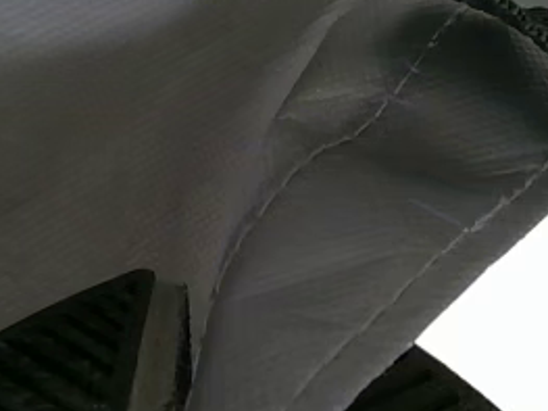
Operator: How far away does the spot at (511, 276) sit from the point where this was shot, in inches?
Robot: Approximately 18.2 inches.
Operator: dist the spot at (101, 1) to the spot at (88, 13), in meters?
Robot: Approximately 0.005 meters.
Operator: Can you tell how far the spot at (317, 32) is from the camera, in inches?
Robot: Approximately 9.5 inches.
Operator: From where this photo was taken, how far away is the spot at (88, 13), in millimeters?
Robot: Approximately 213 millimeters.
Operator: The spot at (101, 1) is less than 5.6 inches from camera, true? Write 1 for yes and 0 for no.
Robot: 0
